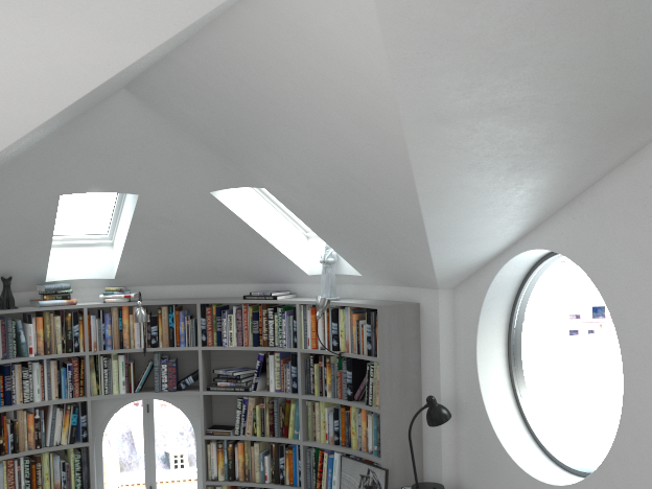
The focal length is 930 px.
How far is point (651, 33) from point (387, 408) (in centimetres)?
371

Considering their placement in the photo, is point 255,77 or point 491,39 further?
point 255,77

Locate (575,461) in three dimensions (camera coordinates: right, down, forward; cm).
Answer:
(586, 510, 2165)

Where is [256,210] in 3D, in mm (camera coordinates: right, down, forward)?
(-542, -263, 7221)

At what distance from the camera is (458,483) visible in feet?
22.0

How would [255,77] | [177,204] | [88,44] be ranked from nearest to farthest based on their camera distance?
1. [88,44]
2. [255,77]
3. [177,204]

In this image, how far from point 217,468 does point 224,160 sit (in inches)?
114

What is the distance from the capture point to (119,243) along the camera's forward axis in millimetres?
7660

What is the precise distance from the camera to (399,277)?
22.7 feet

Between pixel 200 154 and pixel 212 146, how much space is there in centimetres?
25

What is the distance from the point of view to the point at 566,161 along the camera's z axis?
491 cm

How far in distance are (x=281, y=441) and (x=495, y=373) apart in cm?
203

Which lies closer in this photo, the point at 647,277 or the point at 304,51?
the point at 304,51

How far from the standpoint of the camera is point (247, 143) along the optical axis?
5.69m

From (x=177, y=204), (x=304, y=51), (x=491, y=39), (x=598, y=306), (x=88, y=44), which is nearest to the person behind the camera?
(x=88, y=44)

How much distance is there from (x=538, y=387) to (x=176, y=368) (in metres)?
17.1

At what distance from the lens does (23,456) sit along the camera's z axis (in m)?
7.50

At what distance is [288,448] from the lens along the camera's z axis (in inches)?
299

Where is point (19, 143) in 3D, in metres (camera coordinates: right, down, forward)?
(-1.37, -0.45, 4.14)

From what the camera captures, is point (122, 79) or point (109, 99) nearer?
point (122, 79)

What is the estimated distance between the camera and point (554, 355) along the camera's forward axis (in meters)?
23.5

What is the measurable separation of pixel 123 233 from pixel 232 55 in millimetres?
3374

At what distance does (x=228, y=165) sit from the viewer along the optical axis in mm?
6387
